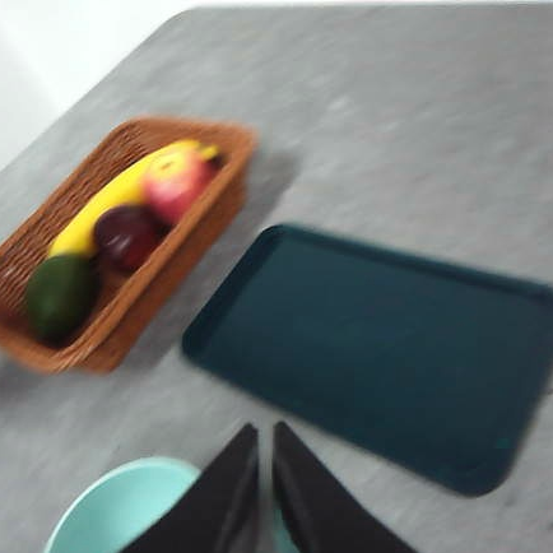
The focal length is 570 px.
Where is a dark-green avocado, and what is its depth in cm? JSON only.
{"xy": [59, 294], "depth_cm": 50.9}
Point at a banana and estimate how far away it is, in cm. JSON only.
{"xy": [119, 199], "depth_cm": 56.2}
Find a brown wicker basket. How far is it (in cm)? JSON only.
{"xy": [12, 273], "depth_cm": 56.9}
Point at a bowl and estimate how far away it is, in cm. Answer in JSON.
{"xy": [105, 530], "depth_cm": 37.6}
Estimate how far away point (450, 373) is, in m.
0.389
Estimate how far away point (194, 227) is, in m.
0.516
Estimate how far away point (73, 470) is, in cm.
44.9
